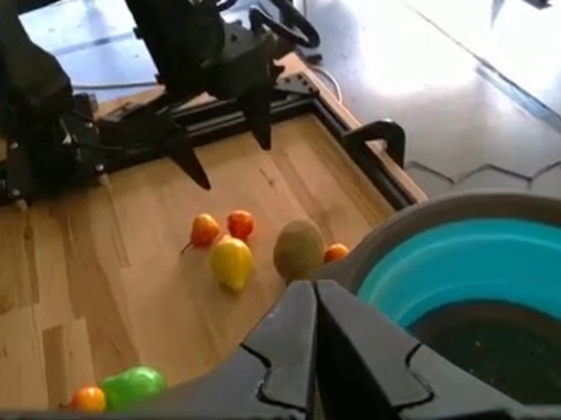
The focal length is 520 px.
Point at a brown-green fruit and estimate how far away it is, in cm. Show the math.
Position in the image: (301, 241)
Endpoints: (274, 250), (323, 250)
Size in pixels = 323 − 274 = 49 px
True size ≈ 5.0 cm
Depth = focal length × true size / size in pixels = 520 × 5.0 / 49 = 53.1 cm
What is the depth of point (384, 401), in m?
0.061
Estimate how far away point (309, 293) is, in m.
0.096
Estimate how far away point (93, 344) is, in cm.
51.1
